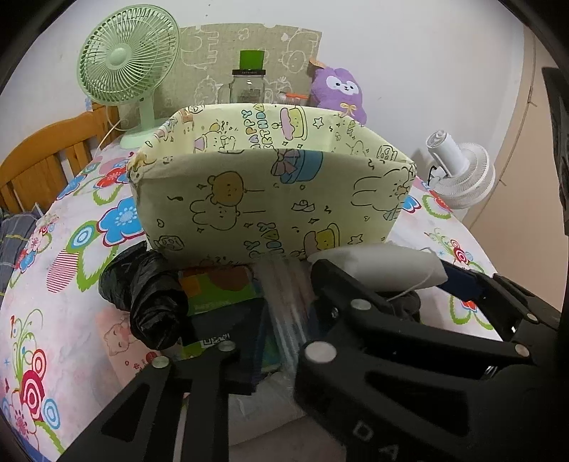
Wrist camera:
What's the spatial distance between the spot at pixel x=360, y=148 and the spot at pixel x=434, y=162? Give it in inches. Number only.
Answer: 26.3
Tell me how far it is between the spot at pixel x=299, y=114 and the spot at pixel x=284, y=295. Give it in inches. Number only.
Answer: 8.1
is the spot at pixel x=273, y=232 nearer to camera compared to the spot at pixel x=325, y=270
Answer: nope
the depth at the spot at pixel x=284, y=295? Give it in inches. Number only.
Answer: 5.6
Tell me the distance between the camera and the spot at pixel x=360, y=148. Give it in inches. Number only.
Answer: 7.6
